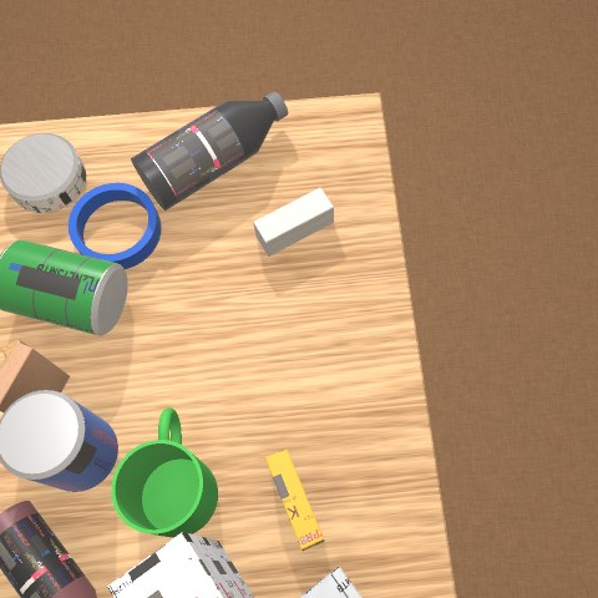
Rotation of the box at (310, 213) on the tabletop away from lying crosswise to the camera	29°
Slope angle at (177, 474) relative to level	0°
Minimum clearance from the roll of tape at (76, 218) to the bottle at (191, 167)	6 mm
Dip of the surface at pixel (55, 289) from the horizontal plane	21°
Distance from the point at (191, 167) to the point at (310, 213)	133 mm
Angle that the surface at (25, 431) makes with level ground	0°
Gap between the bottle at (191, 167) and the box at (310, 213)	72 mm
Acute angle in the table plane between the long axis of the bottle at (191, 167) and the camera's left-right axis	36°
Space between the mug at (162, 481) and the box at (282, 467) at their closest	52 mm
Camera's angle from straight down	21°
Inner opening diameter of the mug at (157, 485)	69 mm
